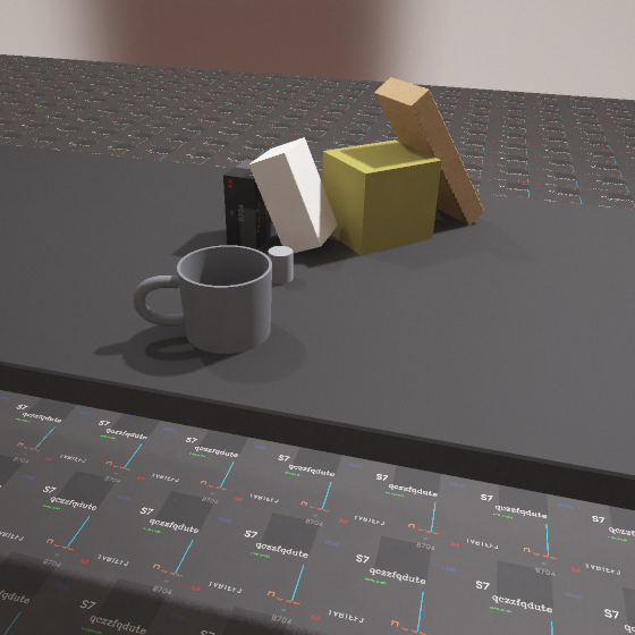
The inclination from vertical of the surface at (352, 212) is 0 deg.
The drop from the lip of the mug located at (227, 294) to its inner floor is 6.0 cm.
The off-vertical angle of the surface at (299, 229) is 0 deg.
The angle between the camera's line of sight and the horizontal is 31 deg.
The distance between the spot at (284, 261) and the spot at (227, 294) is 13.3 cm.
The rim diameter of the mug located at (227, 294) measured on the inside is 7.1 cm.
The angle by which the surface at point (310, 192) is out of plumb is 23 deg.
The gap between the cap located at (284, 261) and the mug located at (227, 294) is 5.7 cm.
